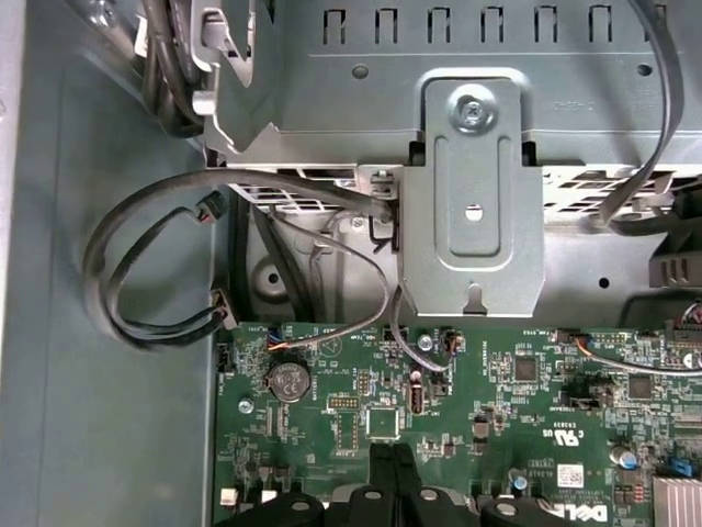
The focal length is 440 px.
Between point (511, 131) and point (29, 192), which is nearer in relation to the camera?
point (29, 192)

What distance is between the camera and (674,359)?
8.69 inches

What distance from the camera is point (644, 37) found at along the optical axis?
0.494ft

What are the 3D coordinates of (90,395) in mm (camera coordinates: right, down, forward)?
(-80, 39, 132)

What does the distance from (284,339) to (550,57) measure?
17.5 centimetres

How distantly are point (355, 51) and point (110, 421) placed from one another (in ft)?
0.502

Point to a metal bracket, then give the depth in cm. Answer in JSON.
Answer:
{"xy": [473, 187], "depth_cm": 15.0}

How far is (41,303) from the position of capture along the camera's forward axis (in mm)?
112

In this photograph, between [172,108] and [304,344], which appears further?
[304,344]

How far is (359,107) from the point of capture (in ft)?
0.508

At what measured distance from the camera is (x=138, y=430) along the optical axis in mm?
160

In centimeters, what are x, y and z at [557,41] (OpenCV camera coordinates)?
(7.3, -8.0, 15.2)

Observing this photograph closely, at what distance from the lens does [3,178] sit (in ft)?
0.316

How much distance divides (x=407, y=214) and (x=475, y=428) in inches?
5.19

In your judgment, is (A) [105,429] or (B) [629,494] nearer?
(A) [105,429]

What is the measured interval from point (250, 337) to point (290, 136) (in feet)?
0.391

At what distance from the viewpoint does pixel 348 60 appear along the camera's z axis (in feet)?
0.511

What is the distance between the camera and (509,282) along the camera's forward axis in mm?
148
